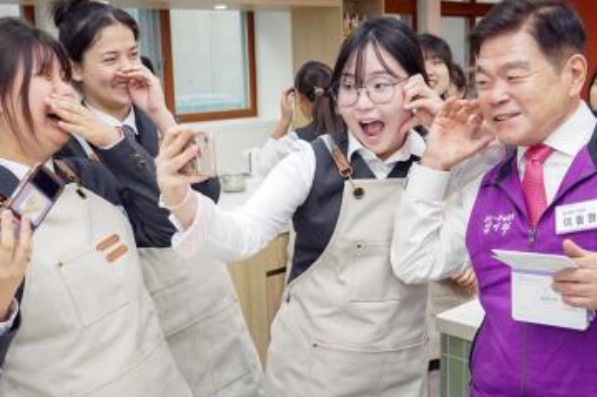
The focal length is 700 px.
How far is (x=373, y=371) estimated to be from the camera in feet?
5.48

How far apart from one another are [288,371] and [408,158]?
607 millimetres

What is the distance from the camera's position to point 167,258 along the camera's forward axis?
2.04 metres

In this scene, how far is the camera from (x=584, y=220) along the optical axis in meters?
1.27

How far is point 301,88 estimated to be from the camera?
389 centimetres

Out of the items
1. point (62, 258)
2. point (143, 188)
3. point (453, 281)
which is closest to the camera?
point (62, 258)

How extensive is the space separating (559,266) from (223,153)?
229 inches

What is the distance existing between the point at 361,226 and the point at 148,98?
2.34 feet

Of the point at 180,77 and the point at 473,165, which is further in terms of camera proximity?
the point at 180,77

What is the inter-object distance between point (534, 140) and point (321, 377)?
0.75 meters

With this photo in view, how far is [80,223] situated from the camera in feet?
4.87

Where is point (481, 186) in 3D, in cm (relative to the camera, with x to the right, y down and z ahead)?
(40, -3, 150)

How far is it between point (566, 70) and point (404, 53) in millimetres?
428

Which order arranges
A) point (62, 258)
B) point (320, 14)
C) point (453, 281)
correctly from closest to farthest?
point (62, 258) → point (453, 281) → point (320, 14)

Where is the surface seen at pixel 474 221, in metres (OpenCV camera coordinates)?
(0.37, 0.05, 1.46)

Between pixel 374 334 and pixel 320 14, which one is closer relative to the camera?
pixel 374 334

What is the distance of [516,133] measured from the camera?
54.1 inches

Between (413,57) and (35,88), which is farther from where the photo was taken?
(413,57)

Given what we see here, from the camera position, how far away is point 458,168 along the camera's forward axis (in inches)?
68.2

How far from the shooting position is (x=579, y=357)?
1.29m

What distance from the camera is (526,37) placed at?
1337mm

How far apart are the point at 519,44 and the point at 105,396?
1.08 meters

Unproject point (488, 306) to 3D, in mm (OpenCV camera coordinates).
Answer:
(389, 221, 1430)
